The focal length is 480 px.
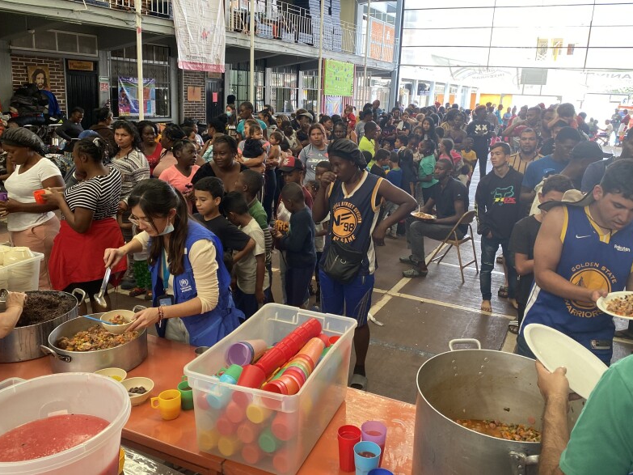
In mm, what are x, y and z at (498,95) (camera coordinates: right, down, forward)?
(11770, -9153, 30824)

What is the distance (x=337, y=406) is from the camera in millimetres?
2081

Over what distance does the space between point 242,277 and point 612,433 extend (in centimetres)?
324

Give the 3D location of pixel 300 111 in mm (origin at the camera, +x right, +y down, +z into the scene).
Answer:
(-394, -3085, 11708)

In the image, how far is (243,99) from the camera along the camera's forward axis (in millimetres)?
17155

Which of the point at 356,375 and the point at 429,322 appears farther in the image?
the point at 429,322

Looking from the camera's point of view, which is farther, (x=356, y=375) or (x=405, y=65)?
(x=405, y=65)

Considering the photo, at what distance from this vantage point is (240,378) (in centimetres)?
170

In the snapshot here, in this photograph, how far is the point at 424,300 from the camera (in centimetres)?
590

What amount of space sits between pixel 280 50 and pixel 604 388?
590 inches

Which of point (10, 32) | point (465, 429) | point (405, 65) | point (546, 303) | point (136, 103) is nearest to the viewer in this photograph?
point (465, 429)

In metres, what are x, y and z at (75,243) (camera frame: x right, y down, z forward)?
(-1.81, 0.05, 3.62)

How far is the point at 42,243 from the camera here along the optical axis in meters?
4.11

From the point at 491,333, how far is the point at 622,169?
3251 millimetres

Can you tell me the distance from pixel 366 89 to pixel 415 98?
26.8 feet

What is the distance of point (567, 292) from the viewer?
2390 mm

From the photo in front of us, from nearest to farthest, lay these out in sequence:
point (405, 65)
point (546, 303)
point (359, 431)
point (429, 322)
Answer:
point (359, 431), point (546, 303), point (429, 322), point (405, 65)

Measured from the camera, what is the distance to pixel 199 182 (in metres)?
3.58

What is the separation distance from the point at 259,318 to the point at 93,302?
2.13 metres

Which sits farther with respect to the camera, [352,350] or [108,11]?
[108,11]

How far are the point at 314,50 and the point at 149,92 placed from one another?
20.3ft

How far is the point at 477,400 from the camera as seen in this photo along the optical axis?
1815mm

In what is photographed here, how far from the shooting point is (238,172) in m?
5.11
